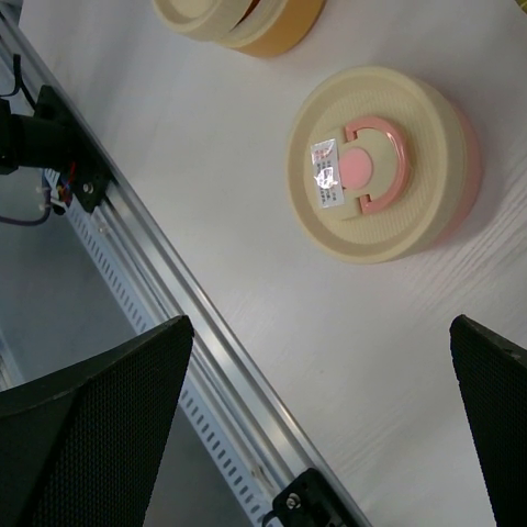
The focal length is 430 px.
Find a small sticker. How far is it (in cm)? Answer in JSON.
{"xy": [325, 153], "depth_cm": 26.6}
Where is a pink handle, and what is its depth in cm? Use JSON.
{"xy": [377, 123], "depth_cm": 24.3}
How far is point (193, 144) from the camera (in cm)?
43.3
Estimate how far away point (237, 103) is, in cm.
39.3
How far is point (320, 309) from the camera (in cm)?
36.2
